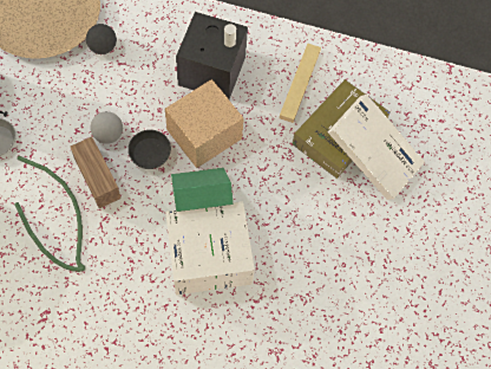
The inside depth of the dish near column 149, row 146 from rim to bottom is 1.2cm.
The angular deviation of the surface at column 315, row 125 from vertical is 90°.
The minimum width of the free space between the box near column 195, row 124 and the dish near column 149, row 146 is 0.9cm.
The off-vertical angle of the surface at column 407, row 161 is 63°.
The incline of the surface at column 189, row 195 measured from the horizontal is 37°.
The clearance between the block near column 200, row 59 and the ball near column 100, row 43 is 9.3cm.
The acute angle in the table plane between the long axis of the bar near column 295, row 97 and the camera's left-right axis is 70°.
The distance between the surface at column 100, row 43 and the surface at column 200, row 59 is 14.1cm.
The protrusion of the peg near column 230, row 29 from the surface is 2.8cm.
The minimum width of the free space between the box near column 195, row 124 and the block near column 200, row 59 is 0.9cm.
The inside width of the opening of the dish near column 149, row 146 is 5.0cm.
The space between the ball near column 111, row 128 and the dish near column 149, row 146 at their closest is 1.3cm.
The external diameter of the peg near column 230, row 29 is 1.4cm.
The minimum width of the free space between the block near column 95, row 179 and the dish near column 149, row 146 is 3.0cm.
